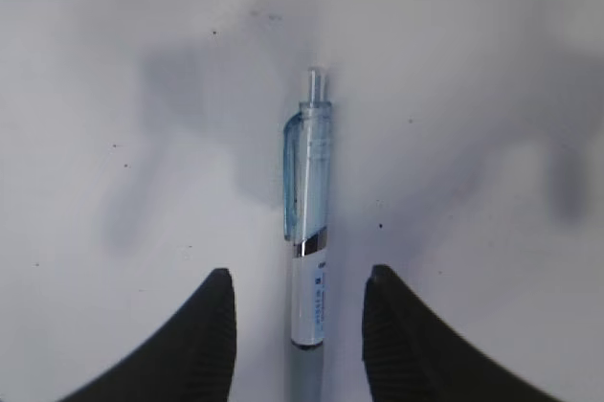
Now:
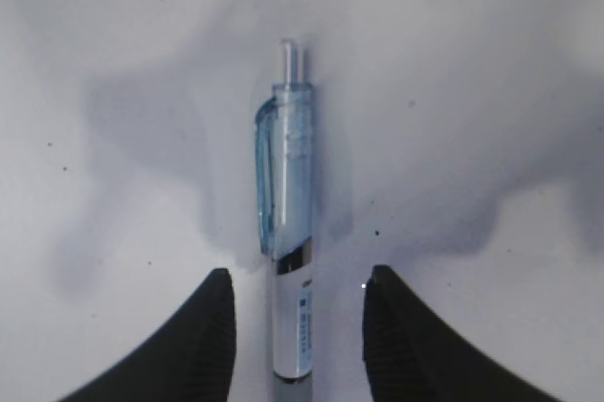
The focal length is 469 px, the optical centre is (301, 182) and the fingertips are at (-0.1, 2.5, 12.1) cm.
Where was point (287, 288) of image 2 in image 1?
[304, 268]
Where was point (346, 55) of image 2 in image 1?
[360, 79]
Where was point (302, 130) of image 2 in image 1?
[322, 138]
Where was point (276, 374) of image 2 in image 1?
[292, 342]
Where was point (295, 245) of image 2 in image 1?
[312, 233]
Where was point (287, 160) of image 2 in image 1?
[309, 162]
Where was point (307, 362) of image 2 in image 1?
[321, 332]
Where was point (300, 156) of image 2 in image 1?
[319, 159]
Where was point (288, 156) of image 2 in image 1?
[310, 159]
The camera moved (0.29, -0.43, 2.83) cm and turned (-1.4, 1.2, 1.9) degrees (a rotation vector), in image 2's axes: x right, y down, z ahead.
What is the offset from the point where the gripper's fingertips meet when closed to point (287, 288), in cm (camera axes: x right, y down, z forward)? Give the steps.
Same point in image 1: (304, 268)
Lens distortion: small
Corrected for the turn = (304, 268) rotated by (1.4, -1.2, -1.9) degrees = (297, 256)
Disparity in y = 256 - 288 = -32 px
Pixels from centre = 256 - 182 = 74 px
Depth = (focal length × move down - pixels from centre × move ahead) / disparity = (469 × (-0.43) - 74 × 2.83) / (-32) = (-201.67 - 209.42) / (-32) = -411.09 / (-32) = 12.8 cm
Right of the camera = (x - centre x) × depth / focal length = (287 - 301) × 12.8 / 469 = -0.4 cm
Down from the camera = (y - centre y) × depth / focal length = (288 - 182) × 12.8 / 469 = 2.9 cm
Offset = (right, down, depth) - fingertips = (-0.4, 2.9, 12.8) - (-0.1, 2.5, 12.1) = (-0.3, 0.4, 0.7) cm
Between the fingers? yes
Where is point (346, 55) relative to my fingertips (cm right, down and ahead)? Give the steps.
Same point in image 1: (360, 79)
Lens distortion: small
Corrected for the turn = (360, 79) rotated by (1.4, -1.2, -1.9) degrees = (347, 65)
Disparity in y = 65 - 55 = 10 px
Pixels from centre = 65 - 182 = -117 px
Depth = (focal length × move down - pixels from centre × move ahead) / disparity = (469 × (-0.43) - (-117) × 2.83) / 10 = (-201.67 - (-331.11)) / 10 = 129.44 / 10 = 12.9 cm
Right of the camera = (x - centre x) × depth / focal length = (346 - 301) × 12.9 / 469 = 1.2 cm
Down from the camera = (y - centre y) × depth / focal length = (55 - 182) × 12.9 / 469 = -3.5 cm
Offset = (right, down, depth) - fingertips = (1.2, -3.5, 12.9) - (-0.1, 2.5, 12.1) = (1.3, -6.0, 0.8) cm
Between the fingers? no
